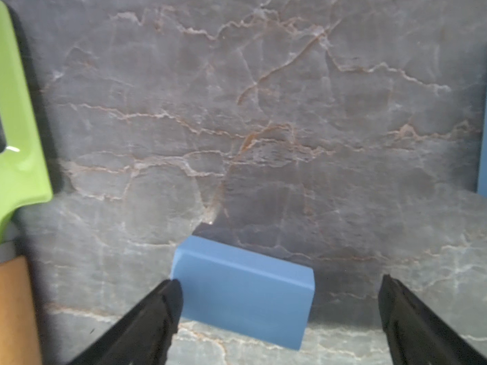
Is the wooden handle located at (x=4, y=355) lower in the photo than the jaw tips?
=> Yes.
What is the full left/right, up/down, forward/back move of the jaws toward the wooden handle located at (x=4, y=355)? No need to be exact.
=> 117 millimetres left, 24 millimetres down and 9 millimetres back to reach the wooden handle located at (x=4, y=355).
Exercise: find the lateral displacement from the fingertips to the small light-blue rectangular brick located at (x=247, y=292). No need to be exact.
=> Something like 13 millimetres left.
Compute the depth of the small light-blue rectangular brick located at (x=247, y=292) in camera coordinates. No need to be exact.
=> It's about 96 millimetres away.
